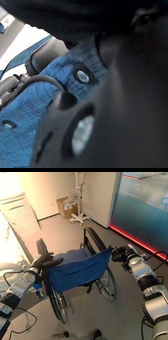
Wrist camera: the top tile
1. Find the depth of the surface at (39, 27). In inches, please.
around 2.9 inches
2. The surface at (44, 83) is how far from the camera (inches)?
around 3.6 inches
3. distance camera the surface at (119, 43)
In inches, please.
around 2.6 inches
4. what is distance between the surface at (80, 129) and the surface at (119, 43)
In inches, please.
around 2.0 inches
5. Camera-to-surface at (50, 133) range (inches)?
around 2.6 inches
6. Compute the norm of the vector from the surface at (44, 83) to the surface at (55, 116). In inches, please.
around 1.2 inches
